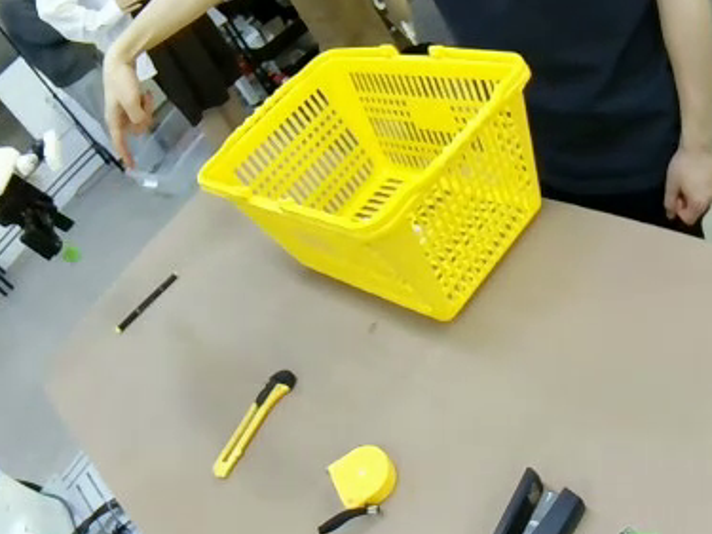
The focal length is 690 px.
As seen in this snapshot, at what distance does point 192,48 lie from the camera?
2.332 m

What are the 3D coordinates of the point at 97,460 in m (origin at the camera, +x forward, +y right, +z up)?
(0.881, -0.360, -0.258)

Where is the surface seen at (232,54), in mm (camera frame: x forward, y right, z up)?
(2545, -479, 817)

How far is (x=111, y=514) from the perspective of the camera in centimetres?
100.1

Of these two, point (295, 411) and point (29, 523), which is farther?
point (29, 523)

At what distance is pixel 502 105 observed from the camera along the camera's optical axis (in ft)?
2.082

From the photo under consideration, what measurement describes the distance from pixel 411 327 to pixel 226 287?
34.5cm

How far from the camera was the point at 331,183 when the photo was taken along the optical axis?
0.934 meters

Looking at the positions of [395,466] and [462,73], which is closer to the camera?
[395,466]

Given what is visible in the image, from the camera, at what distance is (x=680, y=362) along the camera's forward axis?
560mm

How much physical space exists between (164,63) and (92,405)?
5.354 ft

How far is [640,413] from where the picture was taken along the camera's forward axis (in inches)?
21.59

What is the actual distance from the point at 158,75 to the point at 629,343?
2113mm

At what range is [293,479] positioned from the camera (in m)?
0.690

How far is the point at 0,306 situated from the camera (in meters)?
3.843

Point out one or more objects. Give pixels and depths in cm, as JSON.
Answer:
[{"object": "basket", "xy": [380, 170], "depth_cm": 96.3}]

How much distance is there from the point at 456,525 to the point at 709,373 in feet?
0.852

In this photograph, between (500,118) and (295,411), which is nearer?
(500,118)
